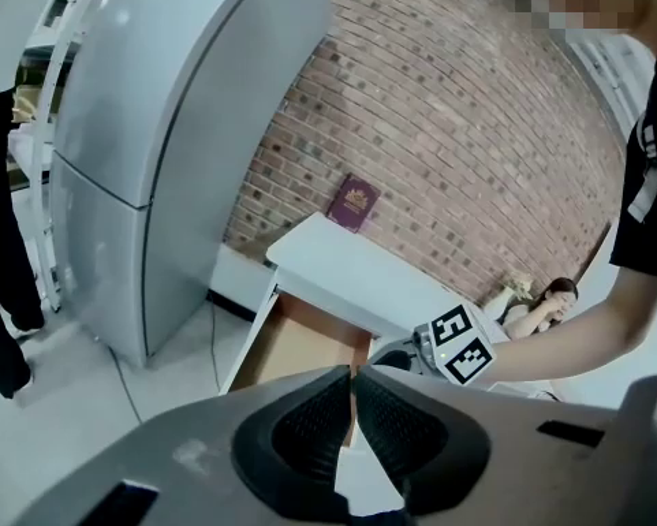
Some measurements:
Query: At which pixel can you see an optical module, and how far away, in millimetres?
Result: Not in frame
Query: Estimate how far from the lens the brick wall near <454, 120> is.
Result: 705 mm
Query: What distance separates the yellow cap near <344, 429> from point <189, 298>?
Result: Not found
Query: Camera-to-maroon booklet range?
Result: 846 mm
